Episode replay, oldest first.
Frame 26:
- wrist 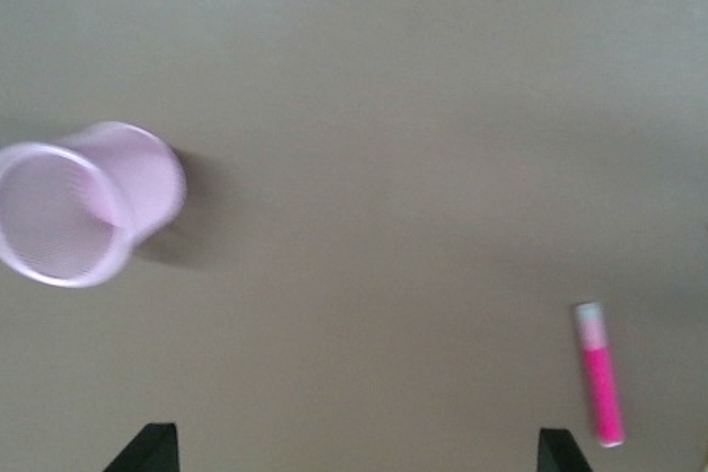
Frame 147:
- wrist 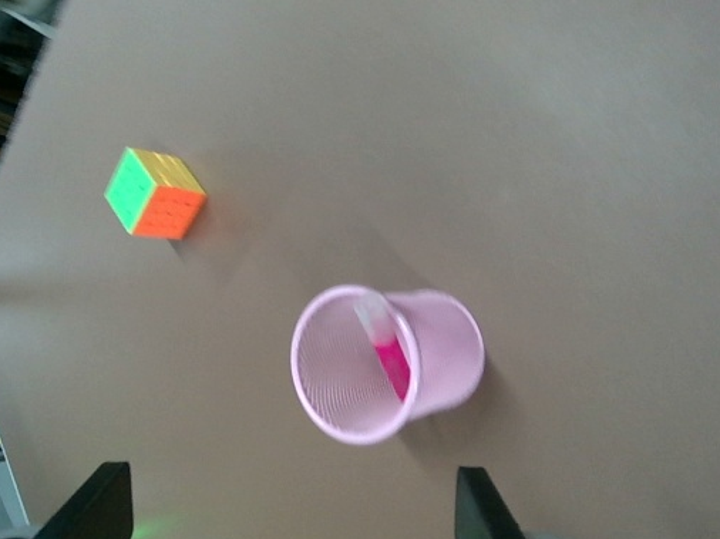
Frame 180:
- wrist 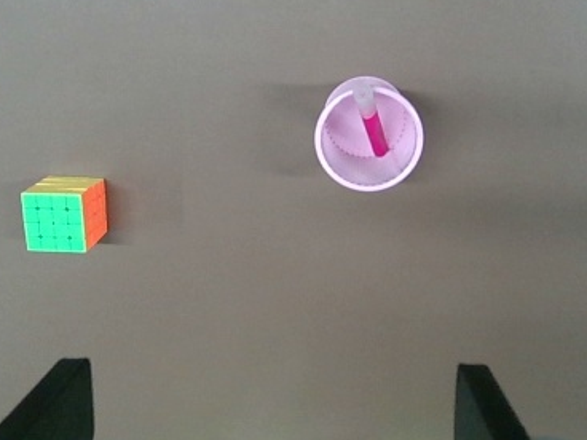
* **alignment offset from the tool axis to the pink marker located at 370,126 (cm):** right 6; up 6
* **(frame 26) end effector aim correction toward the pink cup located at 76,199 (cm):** left 23; up 6
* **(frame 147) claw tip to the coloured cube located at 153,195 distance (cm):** 39
